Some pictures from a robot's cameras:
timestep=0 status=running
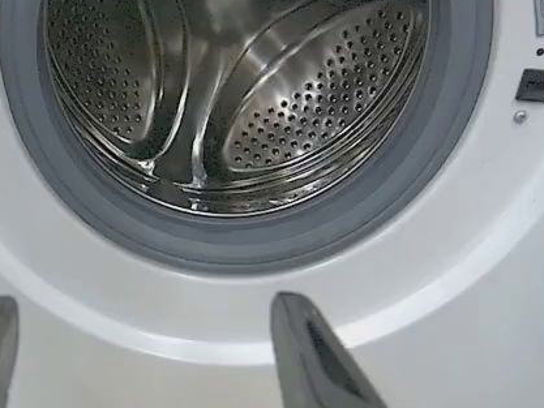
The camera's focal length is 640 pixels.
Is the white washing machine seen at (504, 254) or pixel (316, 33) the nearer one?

Should be the white washing machine seen at (504, 254).

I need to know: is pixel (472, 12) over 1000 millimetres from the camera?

No

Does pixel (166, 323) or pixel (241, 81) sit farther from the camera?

Pixel (241, 81) is the more distant one.

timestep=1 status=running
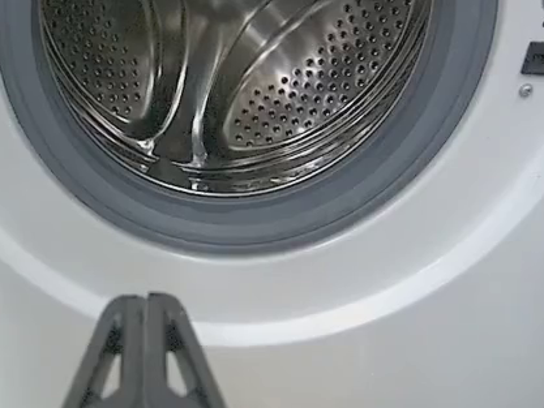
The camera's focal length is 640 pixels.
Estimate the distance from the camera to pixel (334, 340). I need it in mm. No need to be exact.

547 millimetres.

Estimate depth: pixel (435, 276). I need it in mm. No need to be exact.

533 millimetres from the camera.

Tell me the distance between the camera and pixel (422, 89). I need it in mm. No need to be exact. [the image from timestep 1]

That's 494 millimetres.

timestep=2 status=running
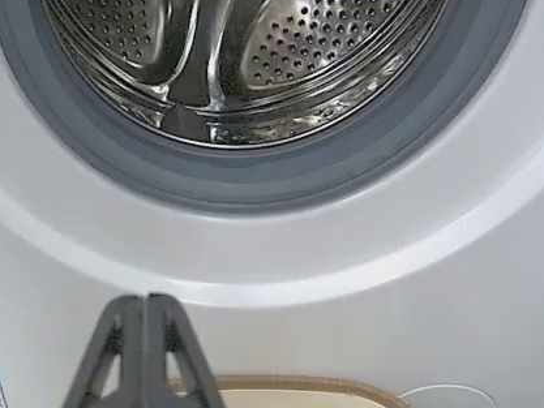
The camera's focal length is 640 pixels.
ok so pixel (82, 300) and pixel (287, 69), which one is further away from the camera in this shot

Probably pixel (287, 69).

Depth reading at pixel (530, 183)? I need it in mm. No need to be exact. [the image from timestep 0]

That's 512 millimetres.

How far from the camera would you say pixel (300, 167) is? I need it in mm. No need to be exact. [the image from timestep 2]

Approximately 497 millimetres.

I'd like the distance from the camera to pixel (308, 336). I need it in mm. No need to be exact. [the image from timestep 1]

546 millimetres.

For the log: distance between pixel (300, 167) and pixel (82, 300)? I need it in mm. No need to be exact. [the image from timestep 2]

210 millimetres or so.

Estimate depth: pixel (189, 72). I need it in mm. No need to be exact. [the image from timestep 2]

It's 801 millimetres away.

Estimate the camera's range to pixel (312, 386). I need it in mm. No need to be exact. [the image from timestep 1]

Close to 569 millimetres.

